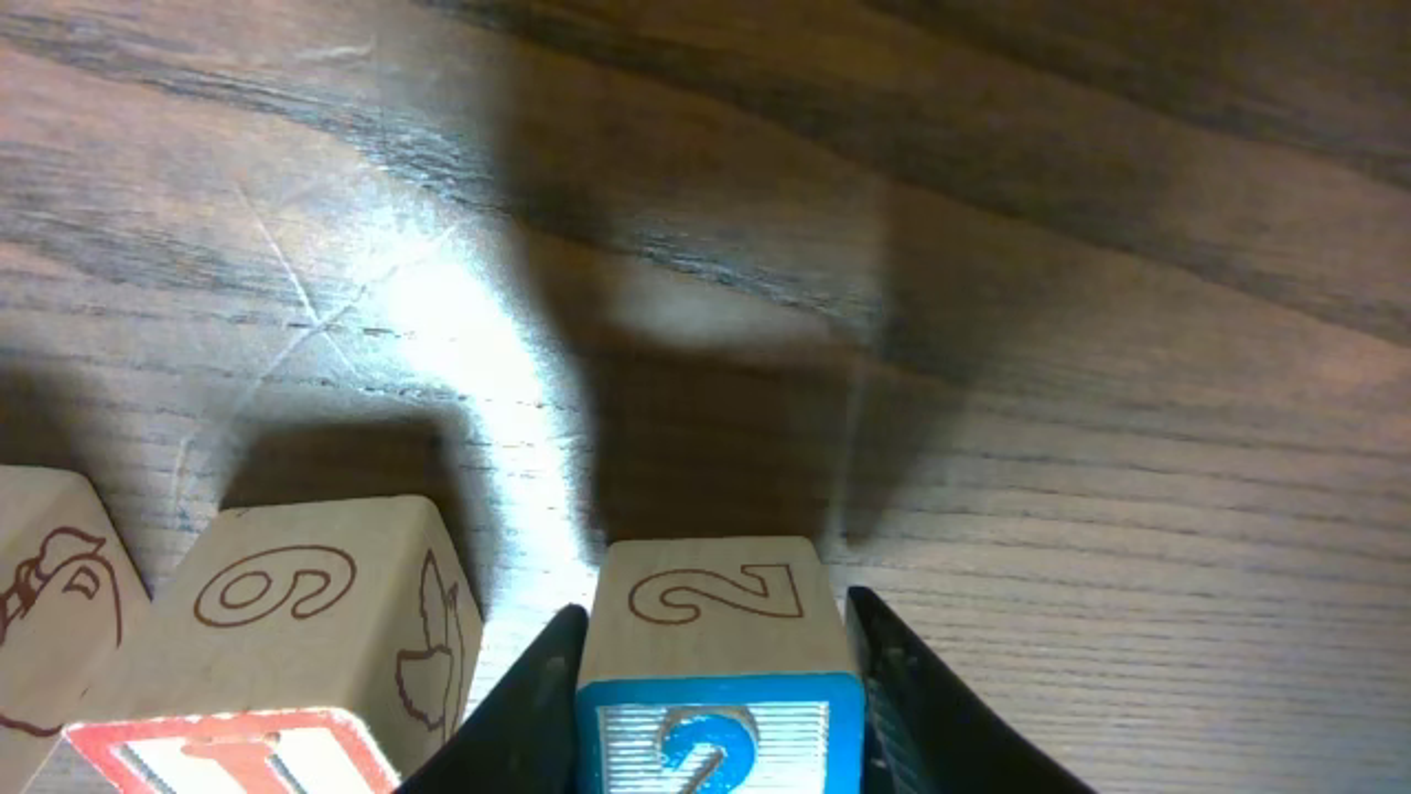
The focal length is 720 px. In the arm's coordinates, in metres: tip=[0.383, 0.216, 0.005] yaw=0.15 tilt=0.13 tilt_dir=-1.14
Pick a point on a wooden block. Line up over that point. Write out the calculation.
Wooden block: at (76, 596)
Spot straight below the gripper: (694, 584)
Offset right in the picture: about -0.077 m
Offset up in the picture: about 0.012 m
Picture right, in the arm's axes = (cos(yaw), sin(yaw)) = (cos(0.15), sin(0.15)) = (0.989, 0.149)
Picture up, in the arm's axes = (-sin(yaw), cos(yaw)) = (-0.149, 0.989)
Move = offset right * picture right + offset up * picture up = -0.077 * (0.989, 0.149) + 0.012 * (-0.149, 0.989) = (-0.078, 0.000) m
Target = tip + move = (0.383, 0.216) + (-0.078, 0.000) = (0.305, 0.216) m
Distance to move = sqrt((-0.078)^2 + 0.000^2) = 0.078 m
Lined up before the move (within 0.02 m)? 0.078 >= 0.02, so no
